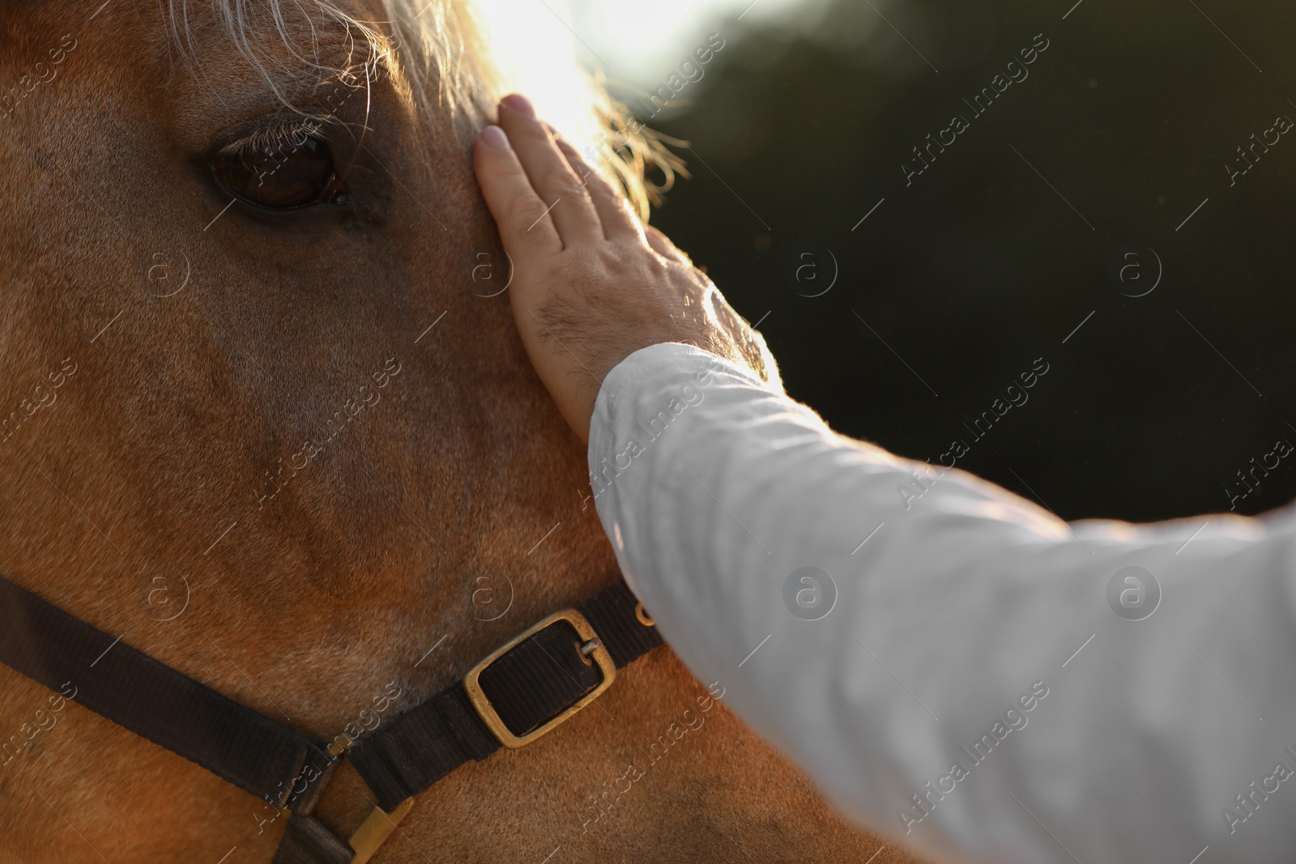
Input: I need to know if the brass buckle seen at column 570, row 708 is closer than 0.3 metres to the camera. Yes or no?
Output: No
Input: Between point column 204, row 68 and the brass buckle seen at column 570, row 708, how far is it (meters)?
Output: 0.226 metres
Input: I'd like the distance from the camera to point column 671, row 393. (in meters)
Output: 0.321 metres
